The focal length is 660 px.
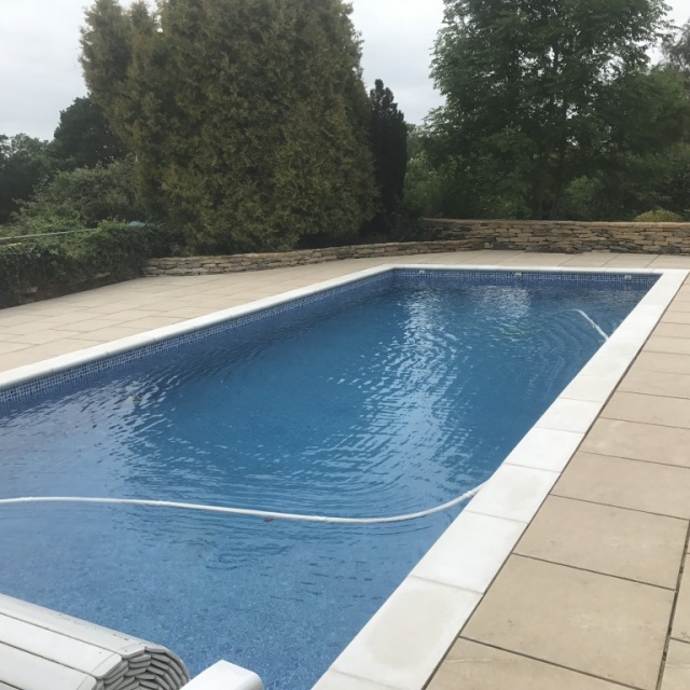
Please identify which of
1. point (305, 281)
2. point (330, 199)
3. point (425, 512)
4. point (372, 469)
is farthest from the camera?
point (330, 199)

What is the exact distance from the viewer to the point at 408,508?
11.4ft

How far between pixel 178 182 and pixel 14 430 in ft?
22.7

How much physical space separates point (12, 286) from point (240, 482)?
645 centimetres

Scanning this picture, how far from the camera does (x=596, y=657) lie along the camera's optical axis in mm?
1941

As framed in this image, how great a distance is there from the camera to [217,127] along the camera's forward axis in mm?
10844

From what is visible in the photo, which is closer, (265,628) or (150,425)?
(265,628)

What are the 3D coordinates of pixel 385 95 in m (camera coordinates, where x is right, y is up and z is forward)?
(0.76, 4.67, 12.37)

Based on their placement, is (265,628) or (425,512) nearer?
(265,628)

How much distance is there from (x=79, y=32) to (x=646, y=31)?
9.42m

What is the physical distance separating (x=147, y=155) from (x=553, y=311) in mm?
7117

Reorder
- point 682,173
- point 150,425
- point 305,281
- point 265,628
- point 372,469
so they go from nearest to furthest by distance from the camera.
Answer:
point 265,628, point 372,469, point 150,425, point 305,281, point 682,173

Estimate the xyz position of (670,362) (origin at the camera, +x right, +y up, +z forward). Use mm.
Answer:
(2355, -129, 4785)

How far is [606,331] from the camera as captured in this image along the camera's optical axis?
6.79 m

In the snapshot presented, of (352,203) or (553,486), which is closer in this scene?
(553,486)

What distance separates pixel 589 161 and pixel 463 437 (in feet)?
30.6

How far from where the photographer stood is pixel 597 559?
2.43 m

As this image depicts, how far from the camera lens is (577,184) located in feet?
47.9

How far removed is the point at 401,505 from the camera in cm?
351

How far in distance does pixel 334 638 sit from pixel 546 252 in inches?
406

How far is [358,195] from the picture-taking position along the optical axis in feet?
40.0

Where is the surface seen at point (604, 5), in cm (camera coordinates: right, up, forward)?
(406, 531, 1034)

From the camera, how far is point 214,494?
3.74 meters
